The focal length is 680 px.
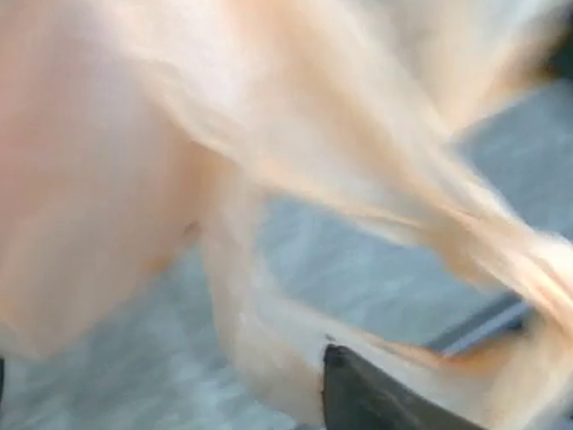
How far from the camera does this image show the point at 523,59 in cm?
25.6

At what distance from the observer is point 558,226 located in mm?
591

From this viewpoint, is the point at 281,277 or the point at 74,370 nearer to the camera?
the point at 74,370

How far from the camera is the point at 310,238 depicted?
385mm

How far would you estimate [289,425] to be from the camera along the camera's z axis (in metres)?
0.370

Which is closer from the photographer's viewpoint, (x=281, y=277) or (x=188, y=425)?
(x=188, y=425)

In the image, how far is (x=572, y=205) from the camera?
60.9 cm

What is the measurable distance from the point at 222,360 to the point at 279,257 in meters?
0.065

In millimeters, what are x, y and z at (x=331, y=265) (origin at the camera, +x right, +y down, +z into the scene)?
(25, 30, 396)

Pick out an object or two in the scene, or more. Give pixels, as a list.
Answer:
- twisted strand (501, 255)

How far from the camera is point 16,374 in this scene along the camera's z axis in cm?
26.1

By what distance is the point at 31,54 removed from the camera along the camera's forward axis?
0.710ft

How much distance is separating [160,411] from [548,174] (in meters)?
0.400

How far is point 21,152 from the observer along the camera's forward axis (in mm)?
217

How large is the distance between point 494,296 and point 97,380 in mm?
332

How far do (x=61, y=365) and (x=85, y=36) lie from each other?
5.55 inches

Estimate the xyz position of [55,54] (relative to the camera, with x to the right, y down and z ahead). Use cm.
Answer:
(-7.5, -5.2, 21.6)
